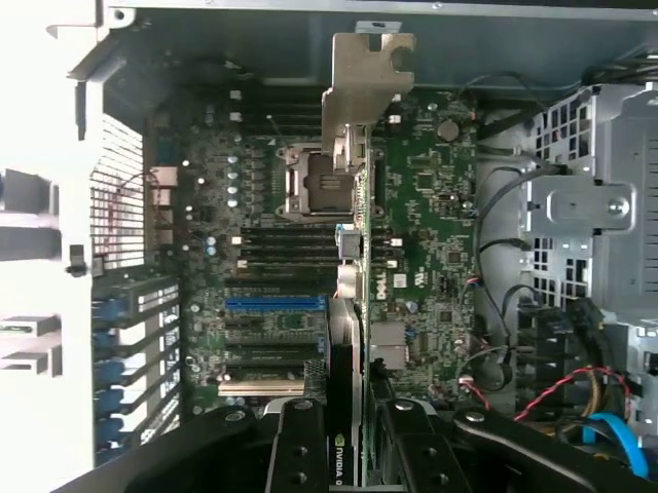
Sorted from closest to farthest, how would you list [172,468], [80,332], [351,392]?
1. [172,468]
2. [351,392]
3. [80,332]

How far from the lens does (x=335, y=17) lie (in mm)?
262

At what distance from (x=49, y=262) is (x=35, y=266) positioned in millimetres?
14

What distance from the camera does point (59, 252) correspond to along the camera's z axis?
39.7 centimetres

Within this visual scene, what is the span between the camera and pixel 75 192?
23.6 centimetres

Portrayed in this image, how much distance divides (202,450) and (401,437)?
0.142 feet

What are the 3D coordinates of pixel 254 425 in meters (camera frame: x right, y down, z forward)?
(-0.018, 0.042, 0.098)

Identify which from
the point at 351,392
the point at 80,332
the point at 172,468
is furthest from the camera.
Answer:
the point at 80,332

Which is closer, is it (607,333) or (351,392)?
(351,392)

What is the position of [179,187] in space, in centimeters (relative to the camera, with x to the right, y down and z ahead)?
(-14.1, -6.0, 38.2)

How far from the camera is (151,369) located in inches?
12.58

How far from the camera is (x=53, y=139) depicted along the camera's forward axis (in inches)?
15.70

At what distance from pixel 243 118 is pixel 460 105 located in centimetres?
20.9

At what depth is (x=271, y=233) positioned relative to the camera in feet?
1.263

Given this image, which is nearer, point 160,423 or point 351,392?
point 351,392

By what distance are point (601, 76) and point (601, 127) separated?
60mm

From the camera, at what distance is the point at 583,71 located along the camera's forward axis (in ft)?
1.124

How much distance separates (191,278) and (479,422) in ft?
1.105

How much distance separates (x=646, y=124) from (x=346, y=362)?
13.06 inches

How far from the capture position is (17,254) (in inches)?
13.80

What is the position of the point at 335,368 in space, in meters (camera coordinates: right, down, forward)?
(0.002, 0.039, 0.133)

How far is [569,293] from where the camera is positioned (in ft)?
1.143

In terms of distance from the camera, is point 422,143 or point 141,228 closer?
point 141,228
